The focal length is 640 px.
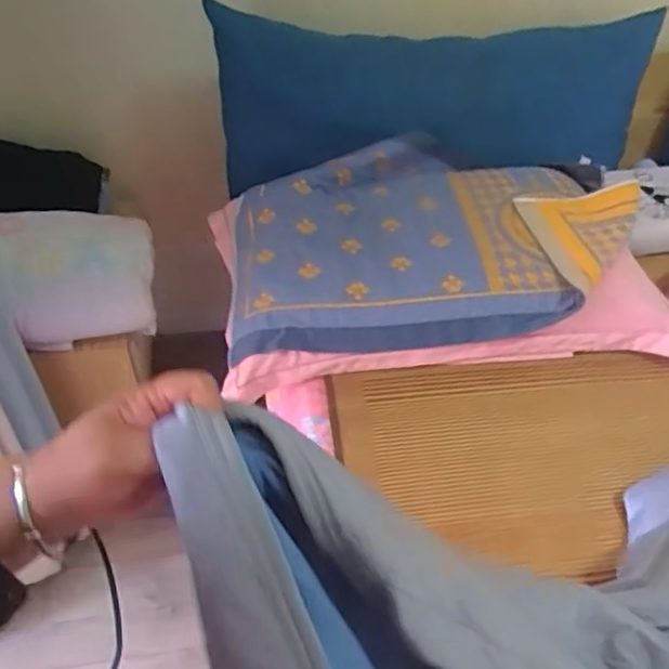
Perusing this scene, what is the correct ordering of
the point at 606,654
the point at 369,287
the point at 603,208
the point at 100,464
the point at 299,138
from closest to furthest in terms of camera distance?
the point at 100,464 → the point at 606,654 → the point at 369,287 → the point at 603,208 → the point at 299,138

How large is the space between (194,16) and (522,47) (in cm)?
61.3

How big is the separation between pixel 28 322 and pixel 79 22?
57.2cm

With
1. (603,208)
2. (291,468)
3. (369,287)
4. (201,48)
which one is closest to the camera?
(291,468)

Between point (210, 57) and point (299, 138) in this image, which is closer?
point (210, 57)

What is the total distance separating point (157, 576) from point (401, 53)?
112.4cm

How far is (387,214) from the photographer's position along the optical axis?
106.0cm

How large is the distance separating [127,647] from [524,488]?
0.80 metres

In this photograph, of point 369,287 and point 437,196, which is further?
point 437,196

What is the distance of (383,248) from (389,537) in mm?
661

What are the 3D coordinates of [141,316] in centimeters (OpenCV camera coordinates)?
(-32.1, -3.0, 106.1)

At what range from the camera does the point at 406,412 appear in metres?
0.91

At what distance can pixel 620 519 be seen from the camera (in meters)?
0.80

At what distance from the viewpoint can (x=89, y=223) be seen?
1188 millimetres

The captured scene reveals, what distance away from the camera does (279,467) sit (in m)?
0.37

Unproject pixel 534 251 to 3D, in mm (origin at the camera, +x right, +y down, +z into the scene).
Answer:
(312, -129, 996)

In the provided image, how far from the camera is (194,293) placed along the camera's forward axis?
1726 mm

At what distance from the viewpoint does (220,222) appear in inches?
44.85

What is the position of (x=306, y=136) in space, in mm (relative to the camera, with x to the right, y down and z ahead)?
(-59, -423, 1366)

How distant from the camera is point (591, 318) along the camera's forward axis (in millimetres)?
946

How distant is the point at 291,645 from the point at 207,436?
0.12 meters

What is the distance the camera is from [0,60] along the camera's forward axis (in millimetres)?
1288
